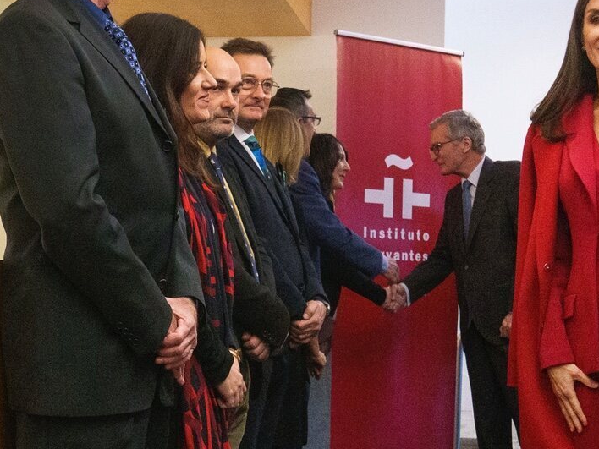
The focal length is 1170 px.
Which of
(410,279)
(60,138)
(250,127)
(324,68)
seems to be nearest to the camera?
(60,138)

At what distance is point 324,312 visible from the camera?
12.3ft

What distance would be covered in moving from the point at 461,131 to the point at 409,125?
13.3 inches

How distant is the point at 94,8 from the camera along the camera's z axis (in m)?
2.07

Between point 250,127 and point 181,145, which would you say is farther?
point 250,127

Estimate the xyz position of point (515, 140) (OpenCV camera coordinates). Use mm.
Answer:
(1231, -475, 6678)

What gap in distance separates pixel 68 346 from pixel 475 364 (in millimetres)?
3075

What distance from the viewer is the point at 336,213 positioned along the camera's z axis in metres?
4.86

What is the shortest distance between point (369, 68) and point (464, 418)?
7.50ft

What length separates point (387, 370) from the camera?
16.4 feet

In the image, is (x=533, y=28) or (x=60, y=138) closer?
(x=60, y=138)

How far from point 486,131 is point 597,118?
4310 millimetres

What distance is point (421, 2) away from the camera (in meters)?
6.58

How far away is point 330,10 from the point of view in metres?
6.68

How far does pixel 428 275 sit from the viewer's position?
4897 millimetres

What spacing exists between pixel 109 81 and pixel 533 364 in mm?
1042

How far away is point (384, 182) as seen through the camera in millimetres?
5044

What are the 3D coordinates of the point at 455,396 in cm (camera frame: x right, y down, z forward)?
(70, 77, 521)

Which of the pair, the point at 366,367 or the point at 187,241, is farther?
the point at 366,367

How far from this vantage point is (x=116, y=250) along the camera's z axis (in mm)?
1802

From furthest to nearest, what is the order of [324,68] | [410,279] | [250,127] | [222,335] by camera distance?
[324,68] → [410,279] → [250,127] → [222,335]

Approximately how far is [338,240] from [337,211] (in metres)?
0.52

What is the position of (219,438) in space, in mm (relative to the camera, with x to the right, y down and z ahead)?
(-157, 423, 2307)
